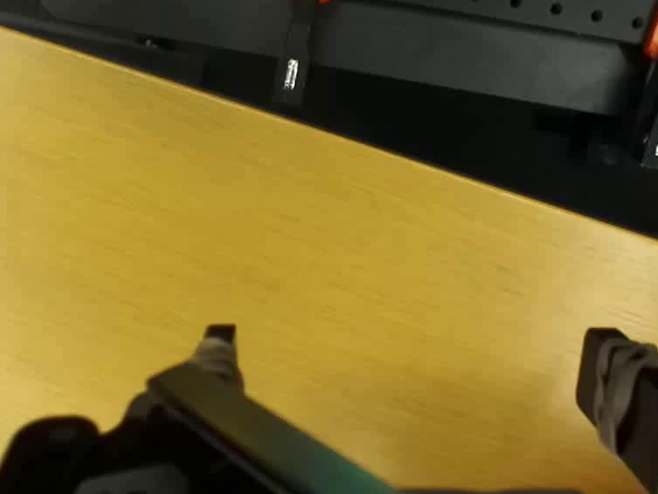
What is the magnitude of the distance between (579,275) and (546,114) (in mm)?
145

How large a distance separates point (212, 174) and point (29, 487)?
0.29 metres

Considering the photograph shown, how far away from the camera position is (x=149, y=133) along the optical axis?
359 millimetres

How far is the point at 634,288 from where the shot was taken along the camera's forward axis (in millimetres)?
374

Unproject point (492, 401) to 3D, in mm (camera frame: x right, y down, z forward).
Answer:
(98, 94, 393)

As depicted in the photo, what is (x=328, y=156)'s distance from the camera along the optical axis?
0.36 m

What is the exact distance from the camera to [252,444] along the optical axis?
0.09 metres

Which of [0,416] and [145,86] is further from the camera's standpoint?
[0,416]

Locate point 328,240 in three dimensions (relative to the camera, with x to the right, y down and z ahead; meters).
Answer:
(-0.001, -0.003, 0.372)

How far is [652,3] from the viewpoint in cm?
41.1

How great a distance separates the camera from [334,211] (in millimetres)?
367

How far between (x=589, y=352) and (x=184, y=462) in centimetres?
10.7

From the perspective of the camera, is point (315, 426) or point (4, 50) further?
point (315, 426)

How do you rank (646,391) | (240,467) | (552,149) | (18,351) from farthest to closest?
(552,149)
(18,351)
(646,391)
(240,467)

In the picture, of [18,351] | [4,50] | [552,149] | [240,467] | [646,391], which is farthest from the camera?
[552,149]

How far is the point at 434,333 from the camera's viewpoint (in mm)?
383

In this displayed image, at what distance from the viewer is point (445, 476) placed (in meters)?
0.41

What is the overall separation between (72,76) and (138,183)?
2.69 inches

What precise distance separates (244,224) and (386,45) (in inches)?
6.25

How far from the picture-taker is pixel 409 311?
1.250ft

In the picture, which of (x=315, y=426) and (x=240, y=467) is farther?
(x=315, y=426)

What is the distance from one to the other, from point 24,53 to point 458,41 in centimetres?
26.6

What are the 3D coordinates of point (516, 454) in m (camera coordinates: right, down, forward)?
(0.115, 0.128, 0.401)
